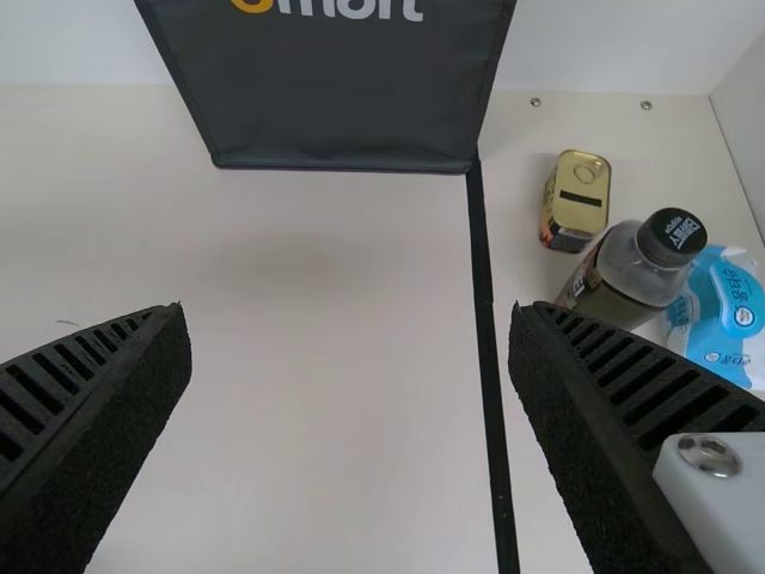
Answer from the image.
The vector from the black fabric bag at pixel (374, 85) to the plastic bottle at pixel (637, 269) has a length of 28 cm.
